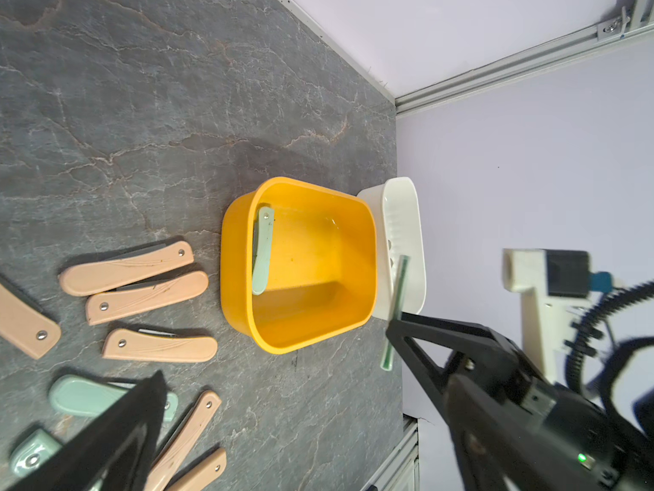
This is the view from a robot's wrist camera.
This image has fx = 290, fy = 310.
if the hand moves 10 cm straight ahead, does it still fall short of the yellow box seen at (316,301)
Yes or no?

yes

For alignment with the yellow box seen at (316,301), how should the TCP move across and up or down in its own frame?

3.0 cm to the right, 18.3 cm down

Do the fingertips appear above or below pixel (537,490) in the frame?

above

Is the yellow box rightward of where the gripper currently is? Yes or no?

yes

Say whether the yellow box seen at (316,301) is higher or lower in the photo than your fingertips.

higher

